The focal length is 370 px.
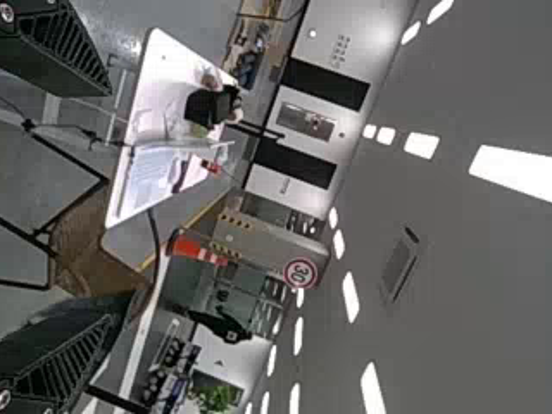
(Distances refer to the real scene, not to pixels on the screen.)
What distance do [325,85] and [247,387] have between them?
310.67 inches

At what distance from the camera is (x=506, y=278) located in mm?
2499

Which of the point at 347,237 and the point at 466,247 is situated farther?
the point at 347,237

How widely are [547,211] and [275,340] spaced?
9302 millimetres

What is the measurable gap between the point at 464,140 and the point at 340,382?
3166mm

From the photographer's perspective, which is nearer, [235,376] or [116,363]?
[116,363]

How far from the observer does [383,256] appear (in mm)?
4841

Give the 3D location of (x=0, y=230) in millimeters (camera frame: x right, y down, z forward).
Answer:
(-1376, 117, 1758)

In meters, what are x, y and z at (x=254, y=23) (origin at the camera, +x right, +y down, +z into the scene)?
(-0.280, -2.311, 4.652)

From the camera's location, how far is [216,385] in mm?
9541

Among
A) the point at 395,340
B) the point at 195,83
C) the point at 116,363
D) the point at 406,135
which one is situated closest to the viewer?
the point at 195,83

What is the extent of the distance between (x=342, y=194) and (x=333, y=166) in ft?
2.688

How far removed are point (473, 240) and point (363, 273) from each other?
97.61 inches

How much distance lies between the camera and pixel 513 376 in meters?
2.160

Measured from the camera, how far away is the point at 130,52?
2272 mm

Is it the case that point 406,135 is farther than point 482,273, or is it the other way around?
point 406,135

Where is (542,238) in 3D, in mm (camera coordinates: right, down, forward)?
(1576, 190, 2323)

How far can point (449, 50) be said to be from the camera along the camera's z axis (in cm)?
521.2

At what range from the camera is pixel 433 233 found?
374.0 cm

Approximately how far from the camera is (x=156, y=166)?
131.6 centimetres

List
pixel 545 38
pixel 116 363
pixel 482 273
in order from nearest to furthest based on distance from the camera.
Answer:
pixel 482 273 → pixel 545 38 → pixel 116 363

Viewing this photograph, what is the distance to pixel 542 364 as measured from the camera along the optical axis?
201.3 cm

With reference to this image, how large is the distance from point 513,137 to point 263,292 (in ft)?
27.030
